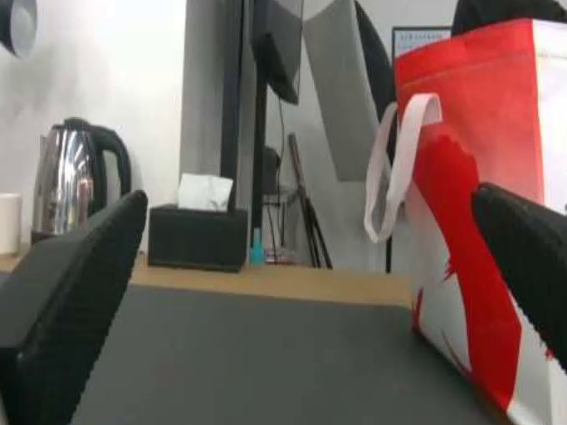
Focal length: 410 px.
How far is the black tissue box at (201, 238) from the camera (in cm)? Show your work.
True size ≈ 20.6 cm
Edges: (149, 235), (246, 241)
Size in the image = √((246 - 149)² + (241 - 235)²) = 97 px
Distance from the camera = focal length · true size / size in the image = 410 · 20.6 / 97 = 87.1 cm
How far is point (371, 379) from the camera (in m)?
0.442
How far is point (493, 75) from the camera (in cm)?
36.6
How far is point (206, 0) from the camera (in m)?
1.112
